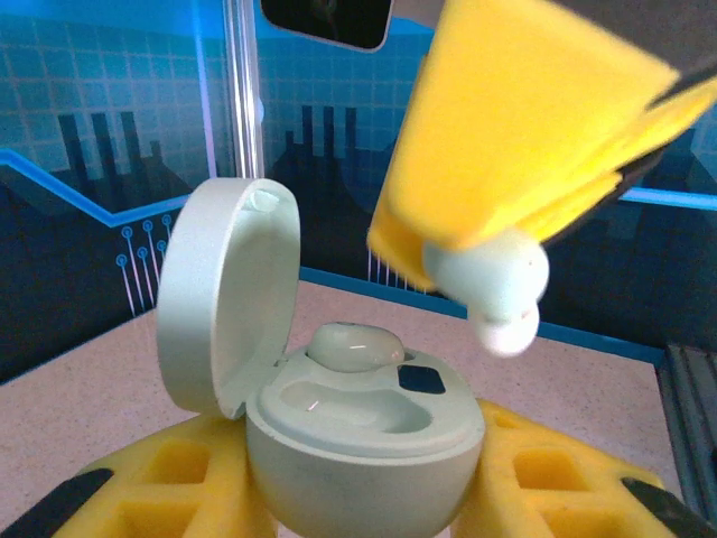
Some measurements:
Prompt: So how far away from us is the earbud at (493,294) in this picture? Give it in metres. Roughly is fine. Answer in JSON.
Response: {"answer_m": 0.06}

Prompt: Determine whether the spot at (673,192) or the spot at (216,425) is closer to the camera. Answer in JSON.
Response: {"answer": "spot at (216,425)"}

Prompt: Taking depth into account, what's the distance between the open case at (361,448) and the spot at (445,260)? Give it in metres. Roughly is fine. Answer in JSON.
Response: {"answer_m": 0.03}

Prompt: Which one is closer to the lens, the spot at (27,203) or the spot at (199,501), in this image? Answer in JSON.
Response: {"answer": "spot at (199,501)"}

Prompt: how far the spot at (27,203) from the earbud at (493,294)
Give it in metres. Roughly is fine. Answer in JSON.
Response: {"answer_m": 0.64}

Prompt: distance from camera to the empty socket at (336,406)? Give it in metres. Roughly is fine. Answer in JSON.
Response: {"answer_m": 0.08}

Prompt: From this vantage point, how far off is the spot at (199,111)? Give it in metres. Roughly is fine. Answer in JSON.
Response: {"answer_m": 0.73}

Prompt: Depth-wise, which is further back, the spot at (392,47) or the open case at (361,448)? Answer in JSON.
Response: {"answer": "spot at (392,47)"}

